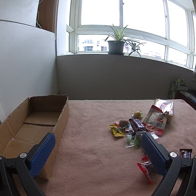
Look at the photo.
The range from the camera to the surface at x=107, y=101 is 17.2 inches.
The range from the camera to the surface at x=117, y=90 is 35.3 inches.
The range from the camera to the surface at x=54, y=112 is 13.7 inches.
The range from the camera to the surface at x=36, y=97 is 13.0 inches.
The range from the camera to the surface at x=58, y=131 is 8.4 inches.
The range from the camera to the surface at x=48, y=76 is 26.0 inches.
